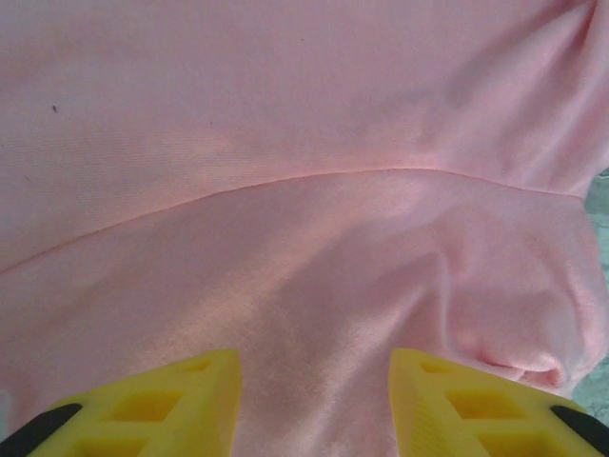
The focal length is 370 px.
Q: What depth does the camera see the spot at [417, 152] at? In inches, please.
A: The spot at [417, 152] sits about 5.1 in away.
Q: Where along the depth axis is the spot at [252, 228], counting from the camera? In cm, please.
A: 11.8 cm from the camera.
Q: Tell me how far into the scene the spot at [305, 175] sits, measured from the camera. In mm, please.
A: Its depth is about 122 mm.
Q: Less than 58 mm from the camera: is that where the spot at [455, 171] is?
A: no
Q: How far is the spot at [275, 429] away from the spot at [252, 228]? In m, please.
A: Estimated: 0.065 m.
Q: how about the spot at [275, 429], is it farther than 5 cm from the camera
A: yes
